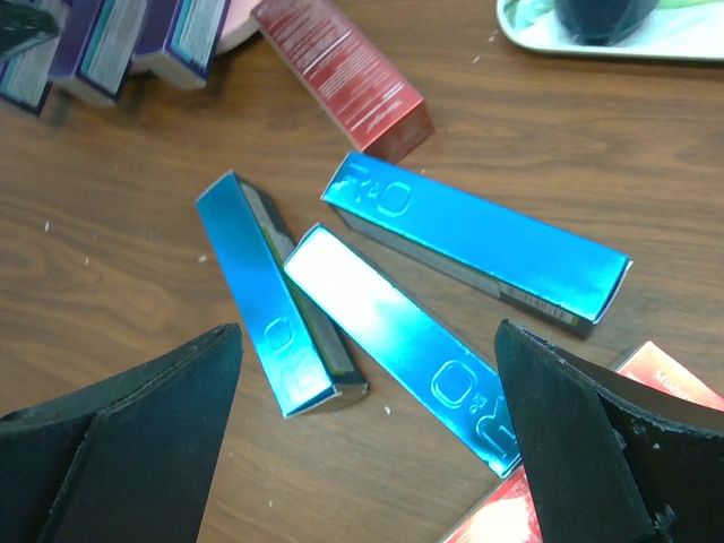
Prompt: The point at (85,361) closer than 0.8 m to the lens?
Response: Yes.

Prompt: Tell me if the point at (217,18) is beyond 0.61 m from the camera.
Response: No.

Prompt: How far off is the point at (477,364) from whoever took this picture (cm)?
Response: 24.3 cm.

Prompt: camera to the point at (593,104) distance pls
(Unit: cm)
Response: 30.0 cm.

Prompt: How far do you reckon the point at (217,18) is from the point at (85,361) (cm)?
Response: 34.4 cm.

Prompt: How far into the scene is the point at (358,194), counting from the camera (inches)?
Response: 11.6 in.

